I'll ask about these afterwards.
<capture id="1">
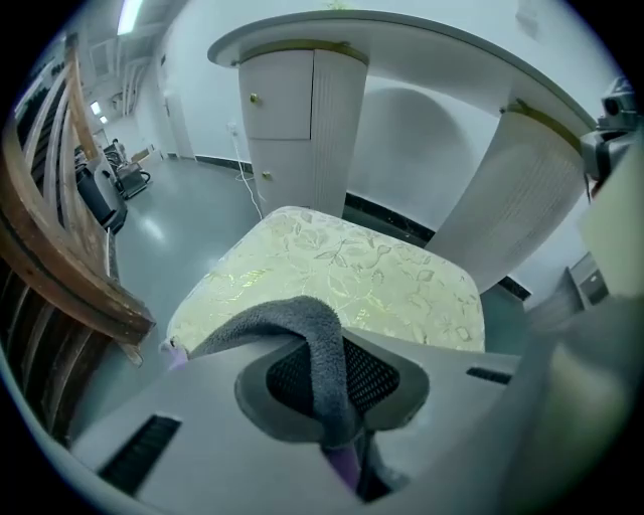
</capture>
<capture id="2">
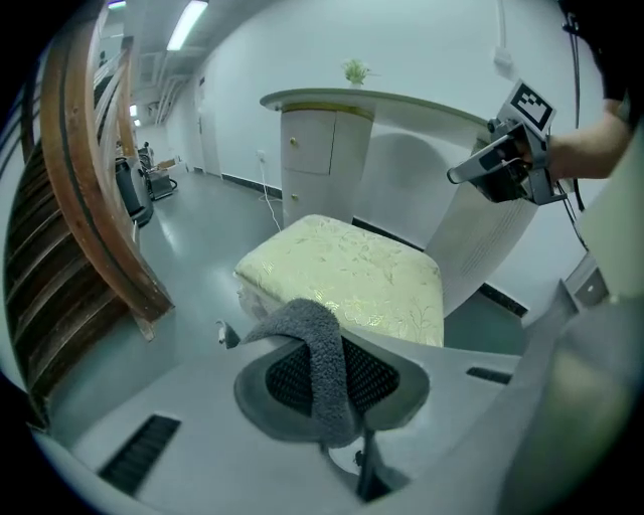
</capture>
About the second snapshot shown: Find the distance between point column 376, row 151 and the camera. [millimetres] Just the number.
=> 784
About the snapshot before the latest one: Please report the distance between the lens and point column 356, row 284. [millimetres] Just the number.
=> 146
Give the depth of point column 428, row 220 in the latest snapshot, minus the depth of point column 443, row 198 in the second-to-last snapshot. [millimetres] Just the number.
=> 171
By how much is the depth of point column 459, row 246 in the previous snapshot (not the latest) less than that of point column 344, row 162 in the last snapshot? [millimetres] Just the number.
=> 150
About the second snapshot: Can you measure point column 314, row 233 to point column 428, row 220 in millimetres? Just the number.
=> 842
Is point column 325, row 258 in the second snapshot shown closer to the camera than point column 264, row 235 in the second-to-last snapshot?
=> No.
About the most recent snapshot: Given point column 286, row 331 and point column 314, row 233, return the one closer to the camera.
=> point column 286, row 331
